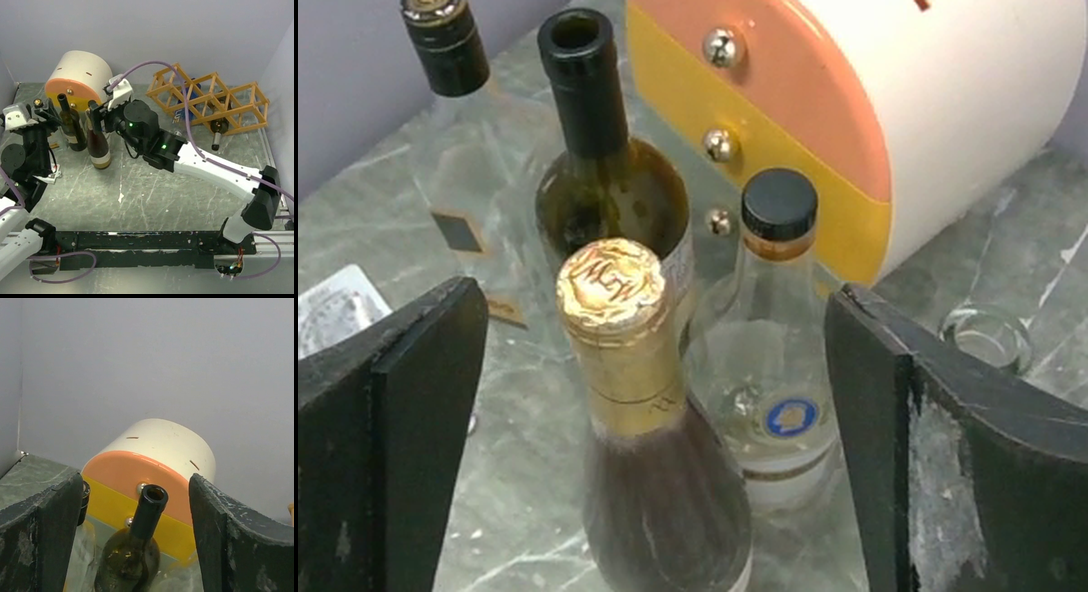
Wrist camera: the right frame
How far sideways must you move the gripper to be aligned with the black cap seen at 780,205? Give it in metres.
0.040 to the right
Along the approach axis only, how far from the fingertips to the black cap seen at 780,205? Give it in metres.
0.105
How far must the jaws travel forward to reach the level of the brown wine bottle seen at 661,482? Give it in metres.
0.015
